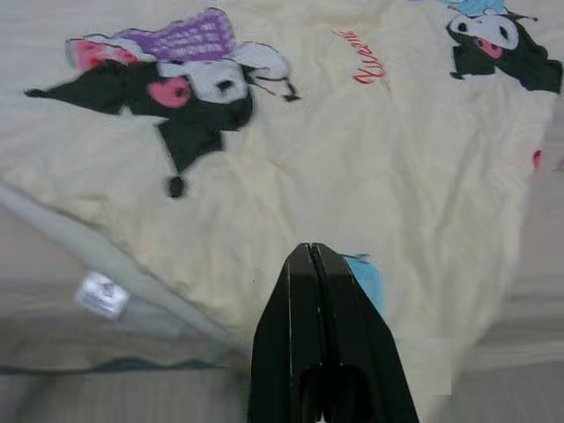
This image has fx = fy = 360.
<question>Between the spot at pixel (330,321) and the spot at pixel (116,211), how far is it?
a. 21.3 inches
b. 10.8 inches</question>
<answer>b</answer>
<question>Which object lies further away from the lens, the spot at pixel (138,177) or the spot at pixel (295,325)?
a. the spot at pixel (138,177)
b. the spot at pixel (295,325)</question>
<answer>a</answer>
<question>Compare the depth of the spot at pixel (330,321) and the spot at pixel (116,211); which is closer to the camera?
a. the spot at pixel (116,211)
b. the spot at pixel (330,321)</question>
<answer>b</answer>
